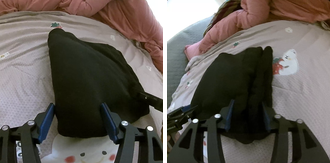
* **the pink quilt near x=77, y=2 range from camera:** 34.2 centimeters.
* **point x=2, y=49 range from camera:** 17.6 centimeters.
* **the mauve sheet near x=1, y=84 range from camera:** 12.8 centimeters.
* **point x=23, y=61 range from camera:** 18.0 centimeters.
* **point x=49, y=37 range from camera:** 20.2 centimeters.
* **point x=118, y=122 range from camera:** 7.6 centimeters.
